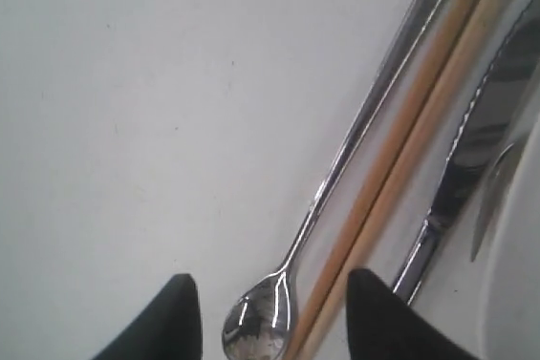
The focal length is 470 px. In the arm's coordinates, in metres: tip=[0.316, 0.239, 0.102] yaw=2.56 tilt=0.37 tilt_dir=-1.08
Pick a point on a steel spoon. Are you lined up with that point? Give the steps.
Steel spoon: pixel (259, 320)
Going straight down, the gripper lands at: (330, 251)
Error right in the image ≈ -0.032 m
Error up in the image ≈ -0.038 m
Image right, in the arm's axes = (cos(yaw), sin(yaw)) = (cos(2.56), sin(2.56)) = (-0.836, 0.549)
Image up, in the arm's axes = (-sin(yaw), cos(yaw)) = (-0.549, -0.836)
Move = error right * image right + error up * image up = -0.032 * (-0.836, 0.549) + (-0.038) * (-0.549, -0.836) = (0.048, 0.014) m
Goal = tip + move = (0.316, 0.239) + (0.048, 0.014) = (0.364, 0.253) m
Distance to move = sqrt(0.048^2 + 0.014^2) = 0.050 m
Lined up (within 0.02 m)? 0.050 >= 0.02, so no
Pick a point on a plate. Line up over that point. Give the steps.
Plate: pixel (525, 317)
Going straight down, the gripper lands at: (330, 251)
Error right in the image ≈ 0.078 m
Error up in the image ≈ -0.019 m
Image right, in the arm's axes = (cos(yaw), sin(yaw)) = (cos(2.56), sin(2.56)) = (-0.836, 0.549)
Image up, in the arm's axes = (-sin(yaw), cos(yaw)) = (-0.549, -0.836)
Move = error right * image right + error up * image up = 0.078 * (-0.836, 0.549) + (-0.019) * (-0.549, -0.836) = (-0.055, 0.059) m
Goal = tip + move = (0.316, 0.239) + (-0.055, 0.059) = (0.261, 0.298) m
Distance to move = sqrt((-0.055)^2 + 0.059^2) = 0.081 m
Lined up already (within 0.02 m)? 0.081 >= 0.02, so no
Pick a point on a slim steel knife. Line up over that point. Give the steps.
Slim steel knife: pixel (488, 116)
Going straight down, the gripper lands at: (330, 251)
Error right in the image ≈ 0.057 m
Error up in the image ≈ 0.059 m
Image right, in the arm's axes = (cos(yaw), sin(yaw)) = (cos(2.56), sin(2.56)) = (-0.836, 0.549)
Image up, in the arm's axes = (-sin(yaw), cos(yaw)) = (-0.549, -0.836)
Move = error right * image right + error up * image up = 0.057 * (-0.836, 0.549) + 0.059 * (-0.549, -0.836) = (-0.080, -0.018) m
Goal = tip + move = (0.316, 0.239) + (-0.080, -0.018) = (0.236, 0.221) m
Distance to move = sqrt((-0.080)^2 + (-0.018)^2) = 0.082 m
Lined up already (within 0.02 m)? 0.082 >= 0.02, so no
